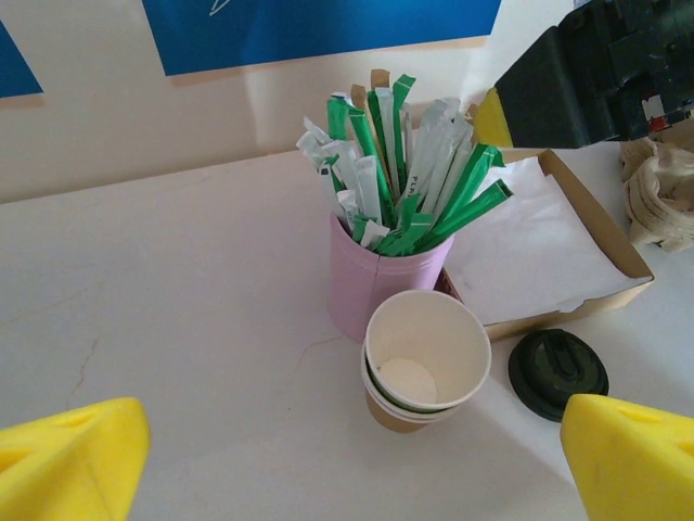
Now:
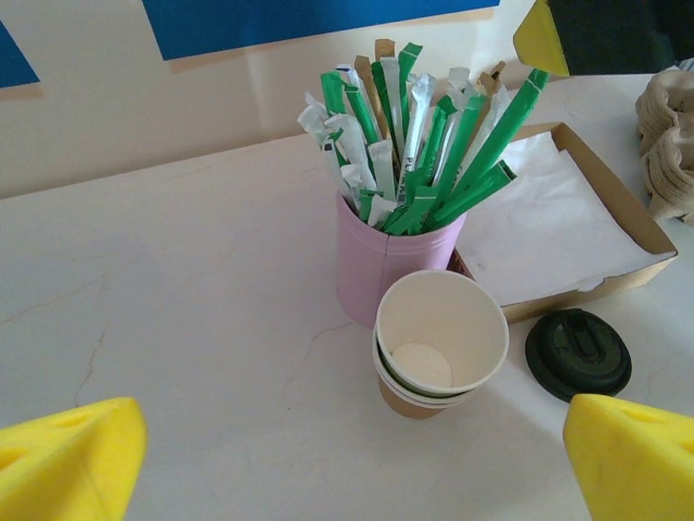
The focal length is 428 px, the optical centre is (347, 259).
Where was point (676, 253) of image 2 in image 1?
[652, 278]
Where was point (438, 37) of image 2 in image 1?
[432, 64]
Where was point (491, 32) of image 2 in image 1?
[482, 59]
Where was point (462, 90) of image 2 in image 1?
[452, 120]
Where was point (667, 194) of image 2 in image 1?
[645, 221]
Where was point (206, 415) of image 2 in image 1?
[196, 424]
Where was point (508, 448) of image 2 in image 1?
[489, 463]
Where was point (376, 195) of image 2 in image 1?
[370, 221]
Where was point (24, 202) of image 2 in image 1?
[20, 208]
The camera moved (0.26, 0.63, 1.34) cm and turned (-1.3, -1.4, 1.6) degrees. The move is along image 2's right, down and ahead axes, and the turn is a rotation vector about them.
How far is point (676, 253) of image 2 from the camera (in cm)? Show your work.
Match in image 1: (652, 278)
Lens distortion: small
Corrected for the turn = (652, 278) rotated by (1.3, 1.4, -1.6) degrees = (668, 260)
Shift in x = 668 - 676 = -8 px, too small to triangulate
Depth: about 41.3 cm
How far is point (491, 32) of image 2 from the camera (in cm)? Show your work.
Match in image 1: (482, 59)
Lens distortion: small
Corrected for the turn = (482, 59) rotated by (1.3, 1.4, -1.6) degrees = (489, 41)
Shift in y = 41 - 32 = 9 px, too small to triangulate
Depth: about 56.9 cm
